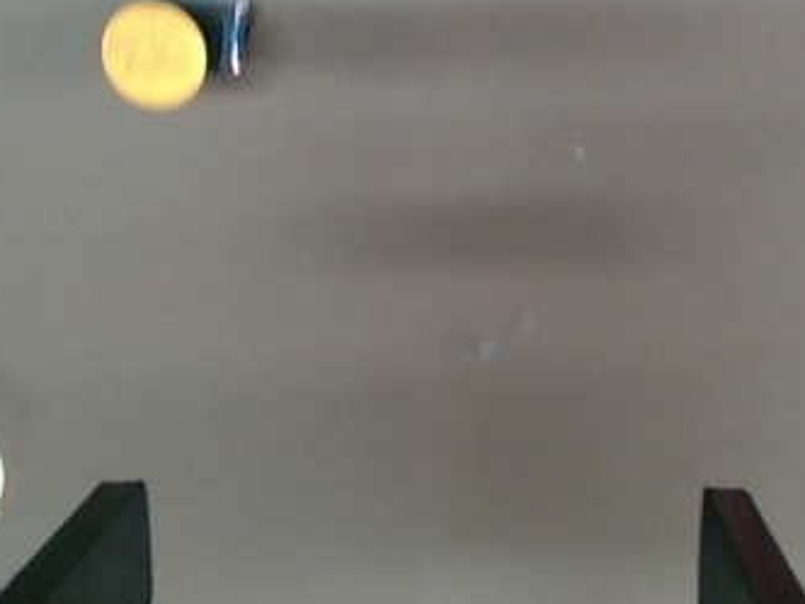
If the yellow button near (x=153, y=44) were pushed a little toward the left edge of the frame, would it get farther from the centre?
yes
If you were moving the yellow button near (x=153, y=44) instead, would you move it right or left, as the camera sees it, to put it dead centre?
right
